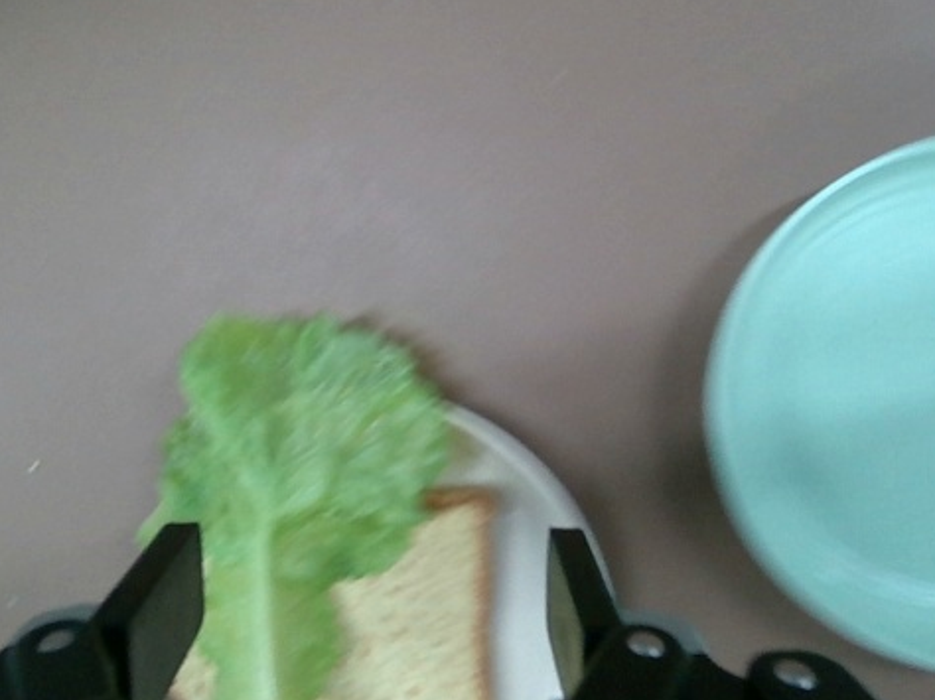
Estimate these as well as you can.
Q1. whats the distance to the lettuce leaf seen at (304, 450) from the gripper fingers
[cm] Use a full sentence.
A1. The separation between the fingertips and the lettuce leaf seen at (304, 450) measures 13.7 centimetres.

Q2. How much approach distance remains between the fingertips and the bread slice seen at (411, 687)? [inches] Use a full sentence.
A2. Along the tool axis, the bread slice seen at (411, 687) sits beyond the tool tip by 5.2 inches.

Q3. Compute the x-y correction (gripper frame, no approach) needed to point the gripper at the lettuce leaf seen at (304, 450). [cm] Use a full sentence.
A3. The in-plane displacement from the gripper axis to the lettuce leaf seen at (304, 450) amounts to 3.7 centimetres left and 2.1 centimetres down.

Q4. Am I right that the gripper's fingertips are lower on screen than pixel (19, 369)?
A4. Yes.

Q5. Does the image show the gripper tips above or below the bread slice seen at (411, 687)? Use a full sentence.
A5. In the image, the gripper tips are above the bread slice seen at (411, 687).

